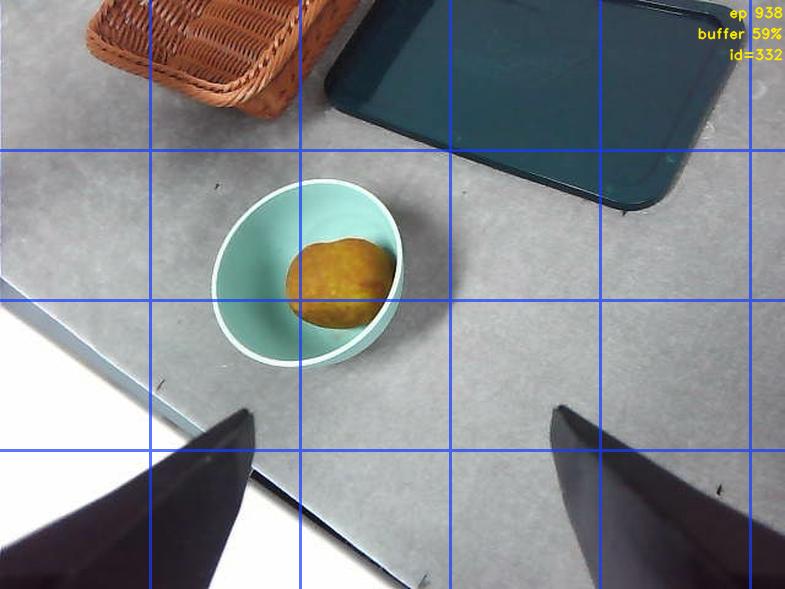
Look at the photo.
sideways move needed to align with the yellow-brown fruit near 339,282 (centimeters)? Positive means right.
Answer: -3.8
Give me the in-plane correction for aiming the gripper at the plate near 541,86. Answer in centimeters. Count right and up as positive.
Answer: 9.7, 6.6
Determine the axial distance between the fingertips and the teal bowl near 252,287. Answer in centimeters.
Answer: 23.2
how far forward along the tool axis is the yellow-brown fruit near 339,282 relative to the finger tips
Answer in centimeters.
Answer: 20.5
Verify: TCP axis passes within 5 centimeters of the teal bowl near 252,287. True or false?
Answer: false
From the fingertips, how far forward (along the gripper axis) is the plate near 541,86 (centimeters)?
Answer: 31.1
